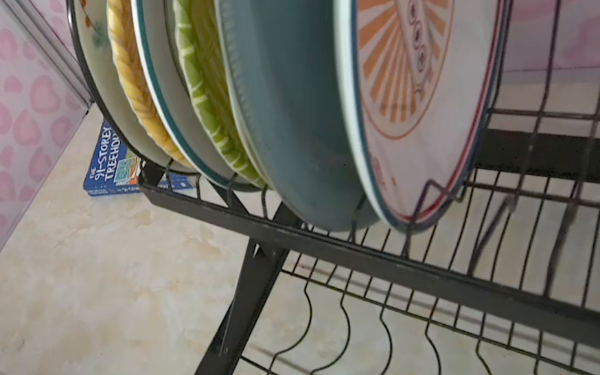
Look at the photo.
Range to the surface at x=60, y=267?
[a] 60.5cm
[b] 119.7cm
[a]
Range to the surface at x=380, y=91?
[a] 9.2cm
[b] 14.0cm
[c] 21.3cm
[c]
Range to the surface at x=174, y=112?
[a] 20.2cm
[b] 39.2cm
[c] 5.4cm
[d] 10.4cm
[a]
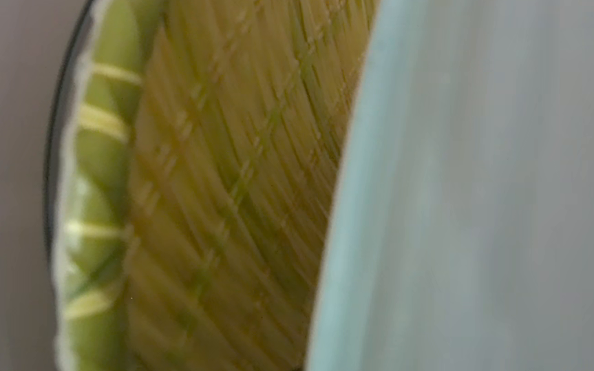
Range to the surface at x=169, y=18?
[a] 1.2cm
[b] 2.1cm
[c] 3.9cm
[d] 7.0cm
[d]
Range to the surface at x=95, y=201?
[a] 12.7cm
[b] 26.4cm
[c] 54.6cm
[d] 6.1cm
[d]
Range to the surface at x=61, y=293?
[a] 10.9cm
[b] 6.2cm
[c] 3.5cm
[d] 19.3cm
[b]
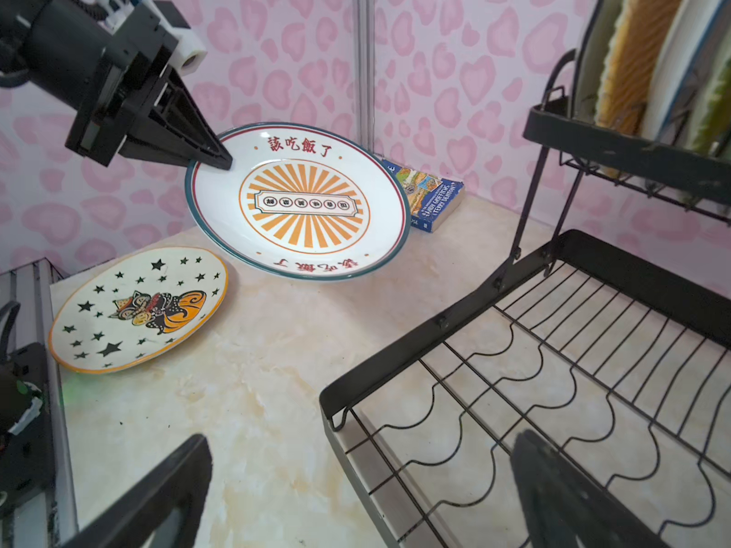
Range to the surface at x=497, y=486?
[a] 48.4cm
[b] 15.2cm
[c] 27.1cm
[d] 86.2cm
[c]
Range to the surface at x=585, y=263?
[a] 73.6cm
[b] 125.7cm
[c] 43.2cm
[c]
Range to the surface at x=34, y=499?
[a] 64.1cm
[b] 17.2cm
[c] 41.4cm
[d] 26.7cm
[d]
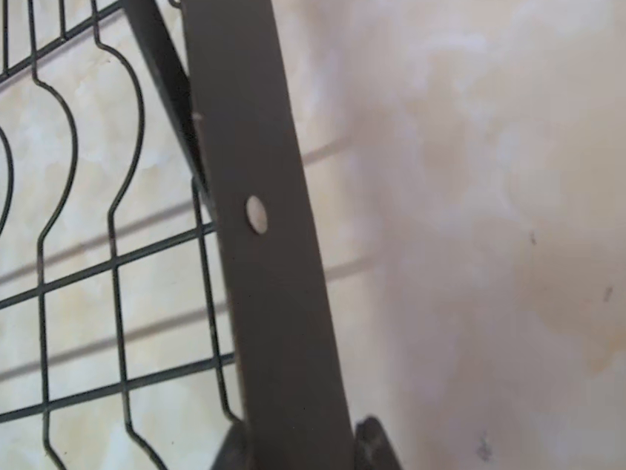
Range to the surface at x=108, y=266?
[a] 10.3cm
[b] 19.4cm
[b]
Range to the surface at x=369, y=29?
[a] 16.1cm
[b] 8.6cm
[a]
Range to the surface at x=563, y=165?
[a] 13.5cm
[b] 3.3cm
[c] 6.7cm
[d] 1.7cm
[a]
